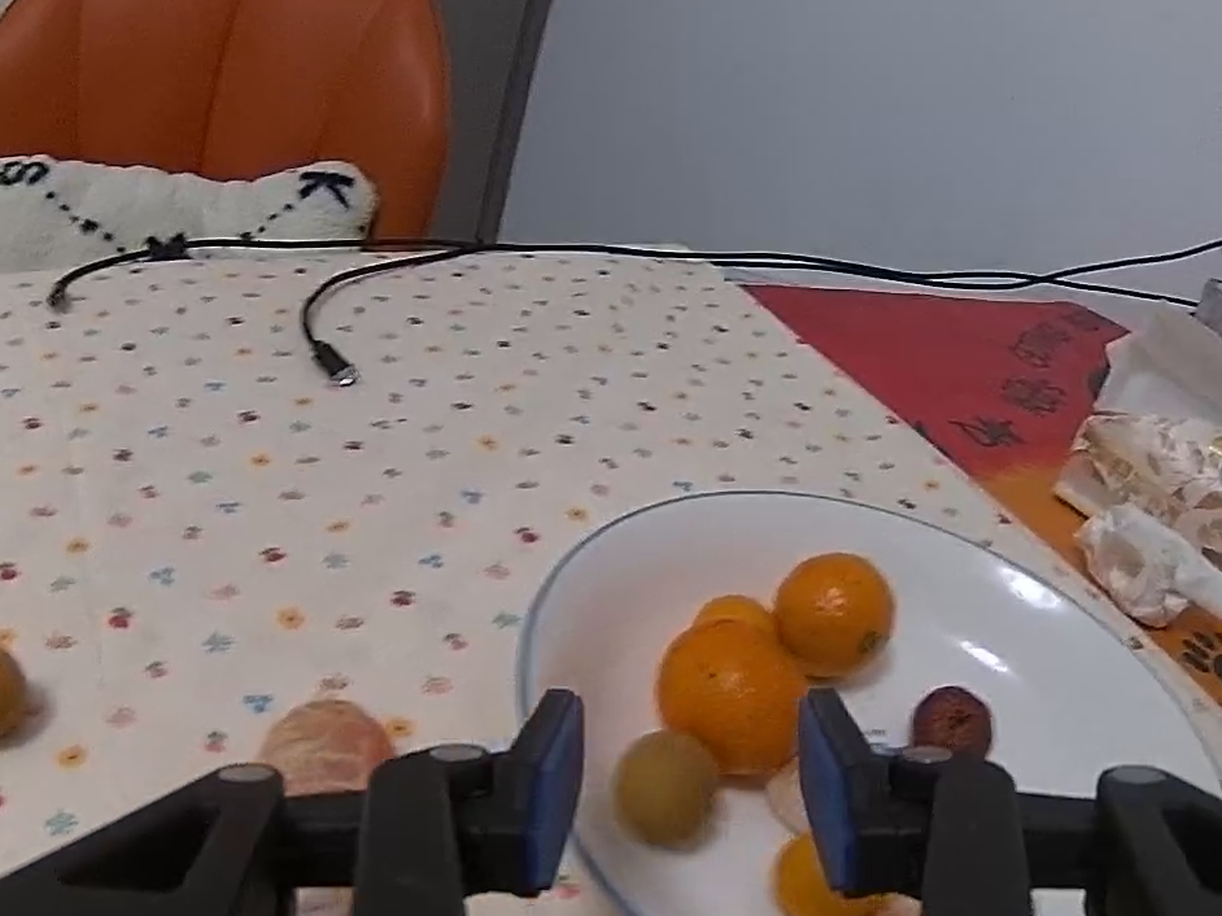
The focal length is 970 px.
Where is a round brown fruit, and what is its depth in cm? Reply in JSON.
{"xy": [667, 786], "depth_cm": 22.1}
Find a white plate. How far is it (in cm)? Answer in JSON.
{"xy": [1028, 605], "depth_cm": 31.6}
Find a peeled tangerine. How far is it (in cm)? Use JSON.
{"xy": [330, 747], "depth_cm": 20.8}
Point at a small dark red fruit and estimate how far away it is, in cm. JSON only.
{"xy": [950, 716], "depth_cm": 26.9}
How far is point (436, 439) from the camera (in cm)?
36.4
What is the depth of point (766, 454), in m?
0.430
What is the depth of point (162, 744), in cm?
21.2
